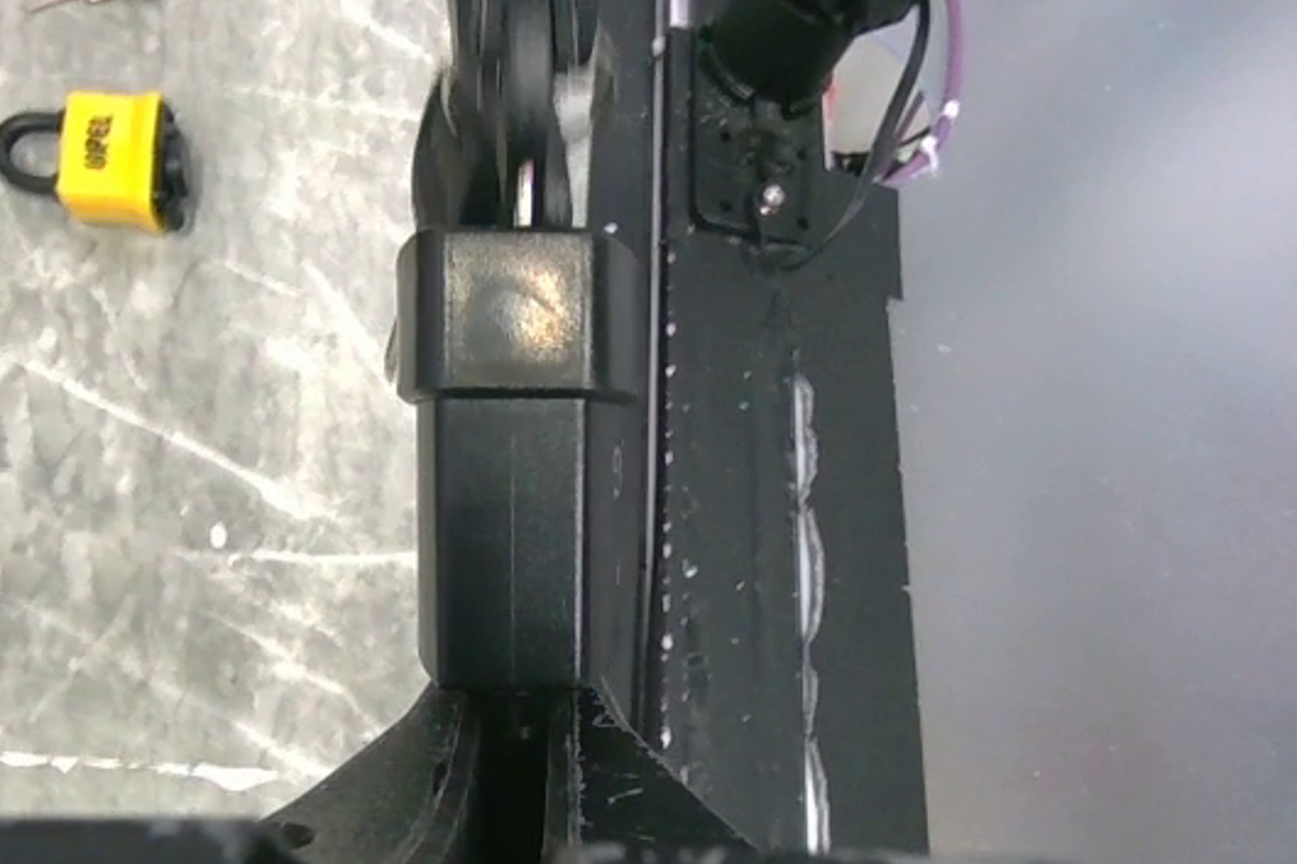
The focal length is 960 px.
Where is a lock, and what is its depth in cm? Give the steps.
Location: (126, 172)
Edge pixels: (90, 221), (94, 94)
Span in the image = √((94 - 90)² + (221 - 94)²) = 127 px
True span ≈ 4.6 cm
Distance = focal length · true span / span in the image = 960 · 4.6 / 127 = 34.8 cm
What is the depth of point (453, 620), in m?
0.100
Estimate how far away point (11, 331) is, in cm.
35.1
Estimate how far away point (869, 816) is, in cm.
38.8
